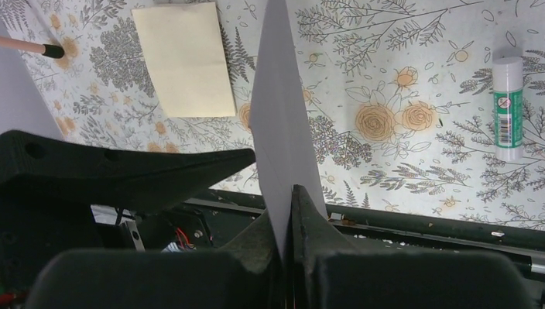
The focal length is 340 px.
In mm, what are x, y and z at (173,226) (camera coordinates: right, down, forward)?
(-173, 127, 603)

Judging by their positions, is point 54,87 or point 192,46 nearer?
point 192,46

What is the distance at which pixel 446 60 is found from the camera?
0.27m

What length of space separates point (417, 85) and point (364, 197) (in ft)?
0.47

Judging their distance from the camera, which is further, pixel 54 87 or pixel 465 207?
pixel 54 87

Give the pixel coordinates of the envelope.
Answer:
(281,108)

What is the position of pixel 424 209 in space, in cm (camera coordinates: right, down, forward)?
(16.2, 5.8, 34.5)

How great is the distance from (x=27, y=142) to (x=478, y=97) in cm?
30.2

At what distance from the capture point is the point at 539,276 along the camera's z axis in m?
0.31

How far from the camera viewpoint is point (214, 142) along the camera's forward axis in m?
0.46

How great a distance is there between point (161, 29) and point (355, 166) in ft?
0.85

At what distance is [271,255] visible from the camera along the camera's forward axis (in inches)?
2.91

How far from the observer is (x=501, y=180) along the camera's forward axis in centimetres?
29.0

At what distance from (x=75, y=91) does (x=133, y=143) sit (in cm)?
13.4

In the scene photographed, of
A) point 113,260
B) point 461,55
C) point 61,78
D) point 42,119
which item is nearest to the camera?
point 113,260

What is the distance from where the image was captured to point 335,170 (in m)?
0.38

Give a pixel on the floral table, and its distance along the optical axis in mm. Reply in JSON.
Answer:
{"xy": [396, 24], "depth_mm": 274}

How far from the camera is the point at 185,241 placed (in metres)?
0.61

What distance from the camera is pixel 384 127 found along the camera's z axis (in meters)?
0.32
